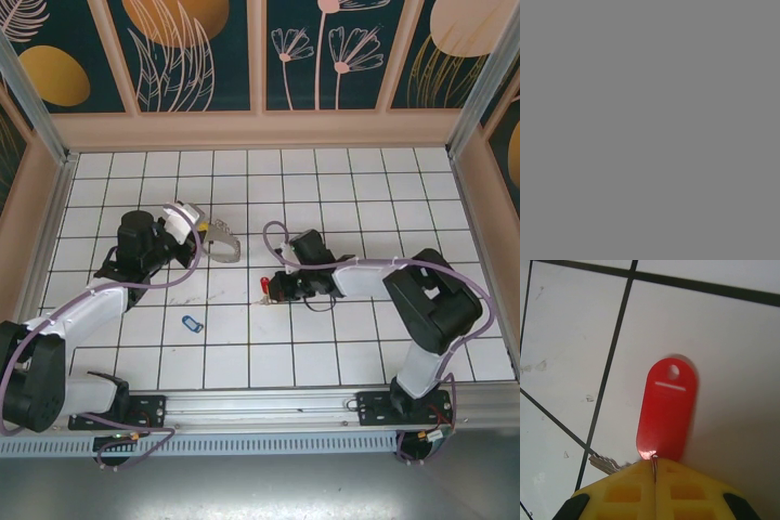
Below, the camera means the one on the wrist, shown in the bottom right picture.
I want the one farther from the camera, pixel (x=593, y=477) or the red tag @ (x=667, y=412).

pixel (x=593, y=477)

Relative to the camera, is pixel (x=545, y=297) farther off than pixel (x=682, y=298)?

yes

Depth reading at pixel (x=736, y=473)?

8.1 centimetres

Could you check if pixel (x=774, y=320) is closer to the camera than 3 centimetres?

no

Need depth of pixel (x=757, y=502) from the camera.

7.7 centimetres

